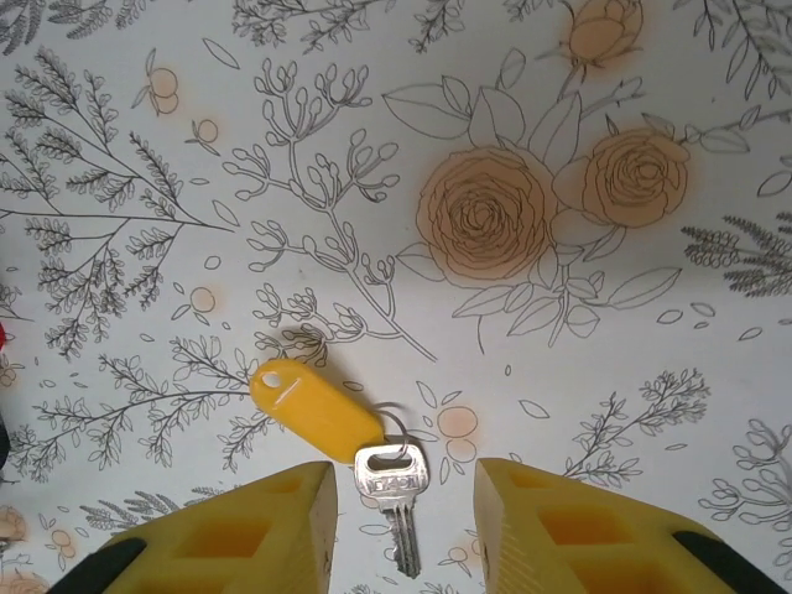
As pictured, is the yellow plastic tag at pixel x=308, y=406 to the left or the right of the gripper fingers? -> left
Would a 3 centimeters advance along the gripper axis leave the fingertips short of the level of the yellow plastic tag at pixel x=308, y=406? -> Yep.
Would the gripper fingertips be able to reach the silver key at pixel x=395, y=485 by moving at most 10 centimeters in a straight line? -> Yep.
